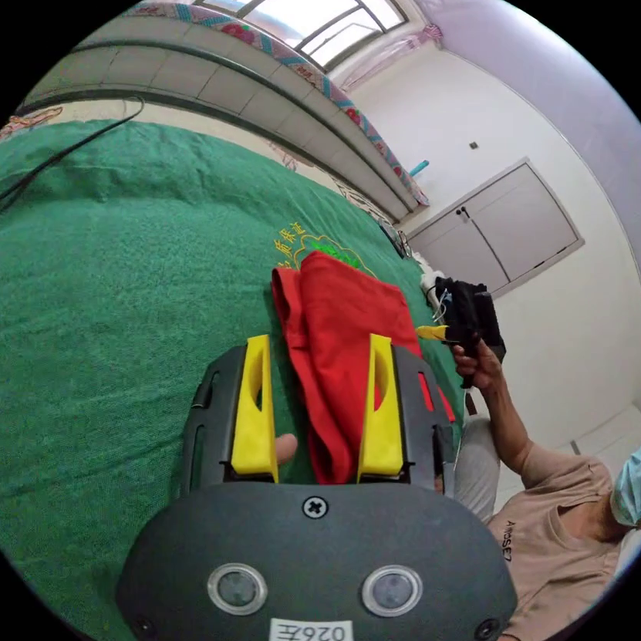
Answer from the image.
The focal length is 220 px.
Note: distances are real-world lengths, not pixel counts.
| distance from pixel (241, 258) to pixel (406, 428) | 200 mm. |
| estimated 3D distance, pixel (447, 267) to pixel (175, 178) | 2534 mm. |
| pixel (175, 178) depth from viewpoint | 186 mm. |
